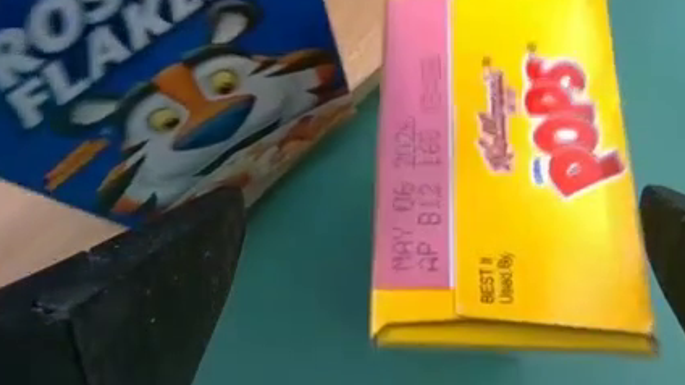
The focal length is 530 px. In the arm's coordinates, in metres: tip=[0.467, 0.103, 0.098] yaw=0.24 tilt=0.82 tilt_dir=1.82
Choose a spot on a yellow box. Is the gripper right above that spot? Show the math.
Yellow box: pixel (509, 248)
Where the gripper would land: (445, 207)
Error right in the image ~ 0.008 m
Error up in the image ~ -0.015 m
Image right, in the arm's axes = (cos(yaw), sin(yaw)) = (cos(0.24), sin(0.24)) = (0.971, 0.238)
Image up, in the arm's axes = (-sin(yaw), cos(yaw)) = (-0.238, 0.971)
Move = error right * image right + error up * image up = 0.008 * (0.971, 0.238) + (-0.015) * (-0.238, 0.971) = (0.011, -0.013) m
New position = tip + move = (0.467, 0.103) + (0.011, -0.013) = (0.478, 0.090) m
Distance to move = sqrt(0.011**2 + (-0.013)**2) = 0.017 m
Lined up (within 0.02 m)? 0.017 < 0.02, so yes
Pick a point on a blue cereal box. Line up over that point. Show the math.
Blue cereal box: pixel (107, 55)
Where the gripper would land: (445, 207)
Error right in the image ~ -0.060 m
Error up in the image ~ 0.017 m
Image right, in the arm's axes = (cos(yaw), sin(yaw)) = (cos(0.24), sin(0.24)) = (0.971, 0.238)
Image up, in the arm's axes = (-sin(yaw), cos(yaw)) = (-0.238, 0.971)
Move = error right * image right + error up * image up = -0.060 * (0.971, 0.238) + 0.017 * (-0.238, 0.971) = (-0.062, 0.002) m
New position = tip + move = (0.467, 0.103) + (-0.062, 0.002) = (0.405, 0.105) m
Distance to move = sqrt((-0.062)**2 + 0.002**2) = 0.062 m
Lined up already (within 0.02 m)? 0.062 >= 0.02, so no
